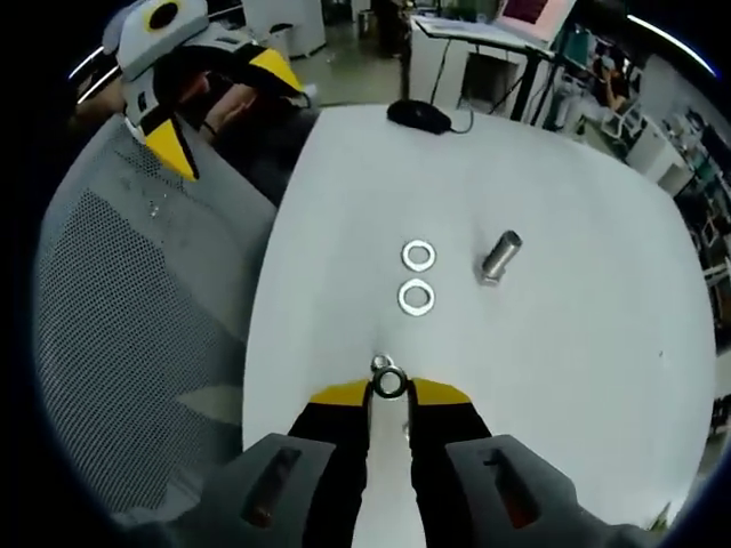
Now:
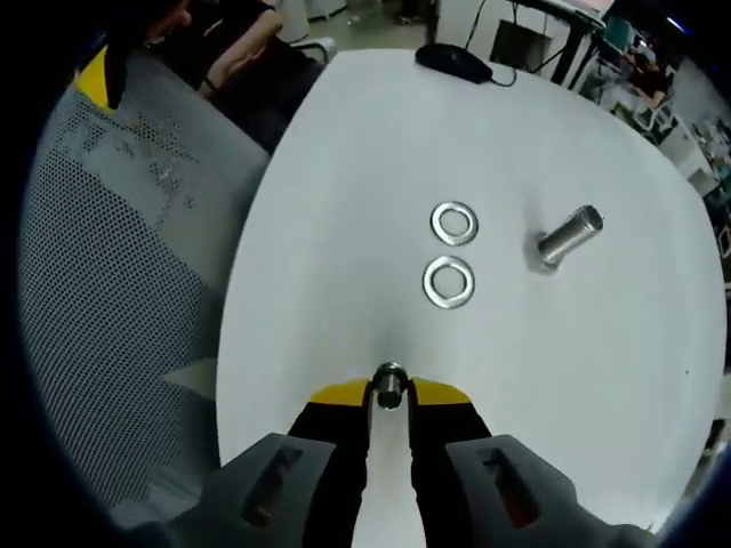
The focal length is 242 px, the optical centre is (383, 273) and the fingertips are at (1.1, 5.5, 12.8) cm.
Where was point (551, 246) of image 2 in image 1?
[491, 263]
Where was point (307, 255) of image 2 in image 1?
[313, 286]
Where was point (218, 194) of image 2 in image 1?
[231, 240]
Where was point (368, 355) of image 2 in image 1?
[361, 355]
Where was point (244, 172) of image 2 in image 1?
[257, 225]
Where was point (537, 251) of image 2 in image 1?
[481, 269]
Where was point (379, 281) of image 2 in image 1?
[367, 301]
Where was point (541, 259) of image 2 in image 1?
[485, 274]
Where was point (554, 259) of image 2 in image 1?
[496, 273]
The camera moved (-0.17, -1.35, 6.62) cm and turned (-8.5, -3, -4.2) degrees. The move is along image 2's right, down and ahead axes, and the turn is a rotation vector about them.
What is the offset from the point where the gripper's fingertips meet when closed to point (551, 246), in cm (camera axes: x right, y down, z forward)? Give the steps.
Same point in image 1: (491, 263)
Lens distortion: too large to triangulate
Depth by eye ~ 13.5 cm
Right of the camera ~ 11.4 cm
Down from the camera ~ -1.9 cm
Offset = (right, down, depth) - fingertips = (11.4, -1.9, 13.5) - (1.1, 5.5, 12.8) = (10.3, -7.4, 0.7) cm
Between the fingers? no
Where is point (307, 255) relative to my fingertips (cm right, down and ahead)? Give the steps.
Same point in image 1: (313, 286)
Lens distortion: small
Without the rotation = (313, 286) rotated by (8.5, 3, 4.2) degrees = (327, 245)
Shift in x = 327 - 307 = 20 px
Pixels from centre = 327 - 383 = -56 px
Depth = (focal length * move right - pixels from centre * move ahead) / shift = (242 * (-0.17) - (-56) * 6.62) / 20 = (-41.14 - (-370.72)) / 20 = 329.58 / 20 = 16.5 cm
Right of the camera = (x - centre x) * depth / focal length = (307 - 383) * 16.5 / 242 = -5.2 cm
Down from the camera = (y - centre y) * depth / focal length = (255 - 273) * 16.5 / 242 = -1.2 cm
Offset = (right, down, depth) - fingertips = (-5.2, -1.2, 16.5) - (1.1, 5.5, 12.8) = (-6.3, -6.7, 3.7) cm
Between the fingers? no
